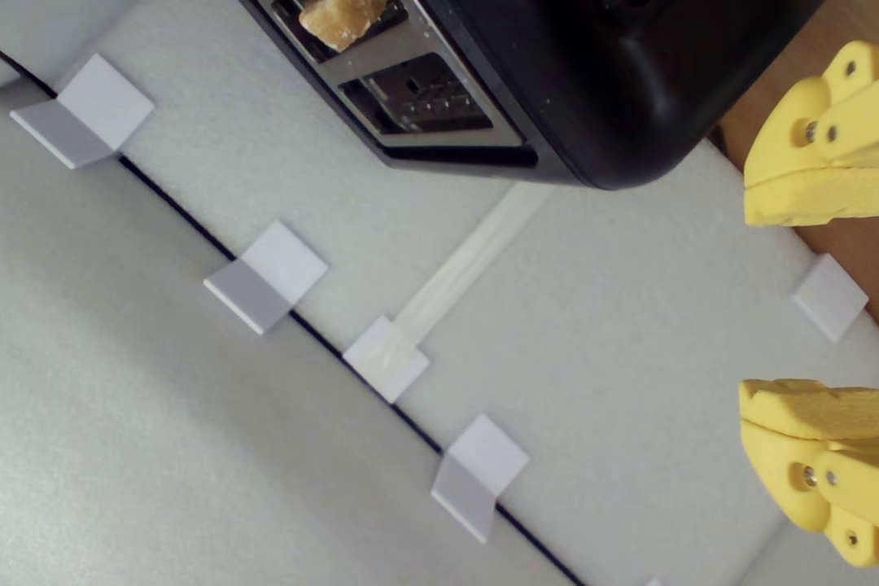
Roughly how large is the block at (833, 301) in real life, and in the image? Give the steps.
True size ≈ 7.6 cm
Endpoints: (807, 274), (853, 321)
Size in pixels = sqrt((853 - 807)^2 + (321 - 274)^2) = 66 px
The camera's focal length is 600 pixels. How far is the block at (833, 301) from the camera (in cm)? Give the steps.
Depth = focal length * true size / size in pixels = 600 * 7.6 / 66 = 69.1 cm
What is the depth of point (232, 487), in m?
0.488
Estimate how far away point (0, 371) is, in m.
0.453
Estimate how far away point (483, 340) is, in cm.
64.0
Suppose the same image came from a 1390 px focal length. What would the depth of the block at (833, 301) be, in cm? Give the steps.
Depth = focal length * true size / size in pixels = 1390 * 7.6 / 66 = 160.1 cm
